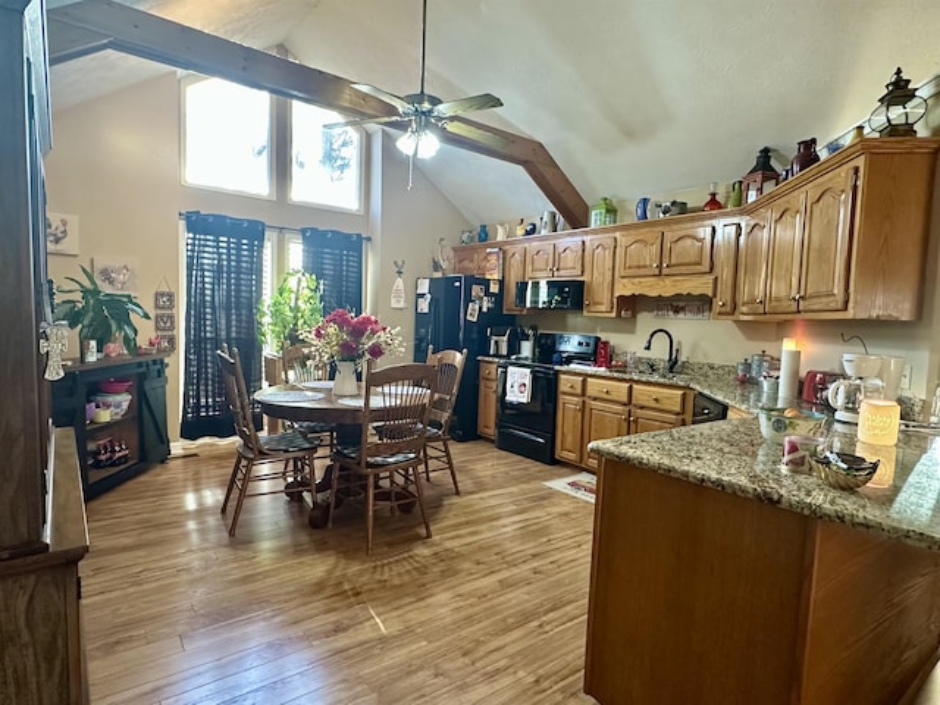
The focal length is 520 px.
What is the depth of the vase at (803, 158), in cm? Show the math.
Edge pixels: (816, 138), (791, 175)
True size ≈ 25.3 cm
Size in the image = sqrt((816 - 791)^2 + (175 - 138)^2) = 45 px
Depth = focal length * true size / size in the image = 520 * 25.3 / 45 = 292.4 cm
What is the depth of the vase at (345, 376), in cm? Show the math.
Edge pixels: (345, 361), (345, 396)
True size ≈ 22.7 cm
Size in the image = 396 - 361 = 35 px
Depth = focal length * true size / size in the image = 520 * 22.7 / 35 = 337.3 cm
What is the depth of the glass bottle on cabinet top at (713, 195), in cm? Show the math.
Edge pixels: (713, 182), (713, 210)
True size ≈ 21.5 cm
Size in the image = 210 - 182 = 28 px
Depth = focal length * true size / size in the image = 520 * 21.5 / 28 = 399.3 cm
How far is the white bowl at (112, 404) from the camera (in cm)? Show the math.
Edge pixels: (92, 402), (131, 399)
True size ≈ 28.5 cm
Size in the image = sqrt((131 - 92)^2 + (402 - 399)^2) = 39 px
Depth = focal length * true size / size in the image = 520 * 28.5 / 39 = 380.0 cm
